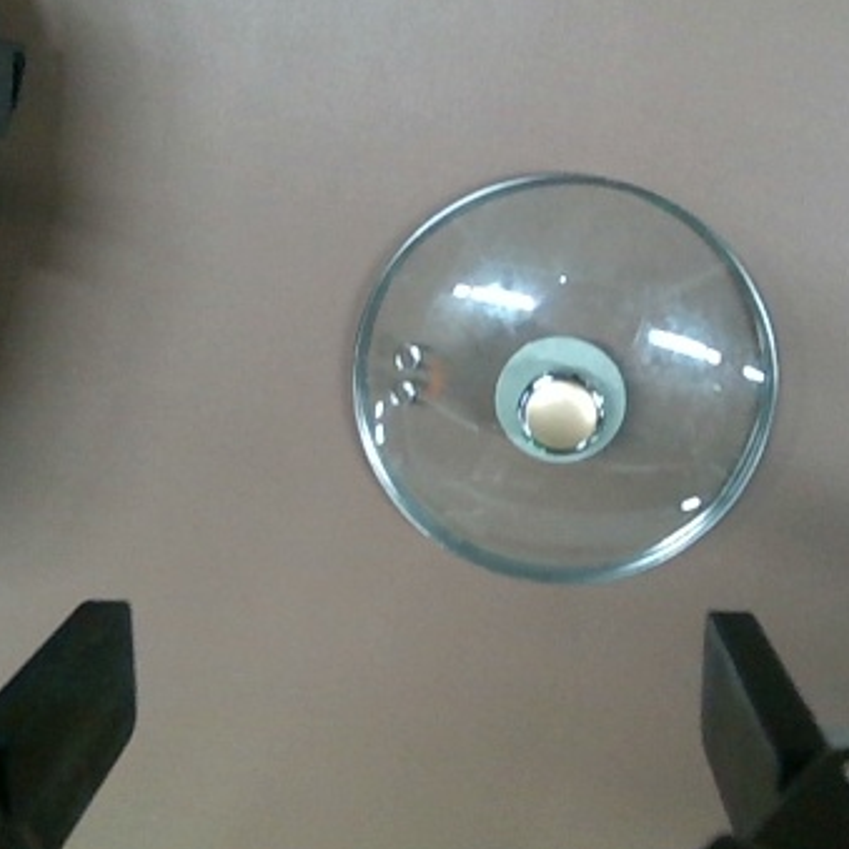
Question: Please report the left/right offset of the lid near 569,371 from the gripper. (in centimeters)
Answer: Looks like 5.7 centimeters to the right.

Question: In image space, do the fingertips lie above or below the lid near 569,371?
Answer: The fingertips appear below the lid near 569,371 in the image.

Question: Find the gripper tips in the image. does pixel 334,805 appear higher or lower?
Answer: Pixel 334,805 is lower in the image.

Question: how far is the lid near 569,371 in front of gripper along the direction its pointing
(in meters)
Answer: That'd be 0.354 meters.

